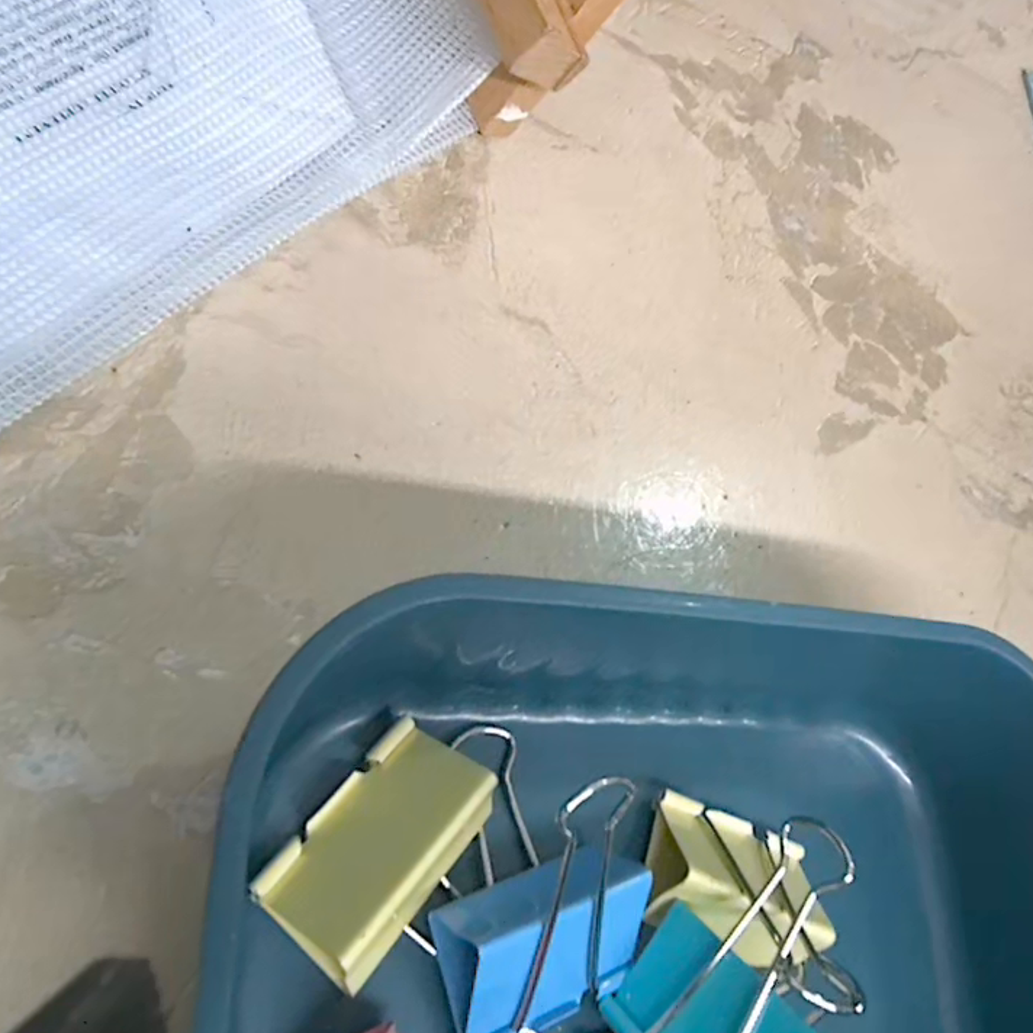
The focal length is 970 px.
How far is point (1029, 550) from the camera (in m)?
0.41
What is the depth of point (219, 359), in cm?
26.5
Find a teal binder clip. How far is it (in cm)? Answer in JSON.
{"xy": [704, 1020], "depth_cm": 23.4}
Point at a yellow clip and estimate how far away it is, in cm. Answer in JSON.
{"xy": [347, 882], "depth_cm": 21.6}
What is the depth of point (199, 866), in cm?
21.9
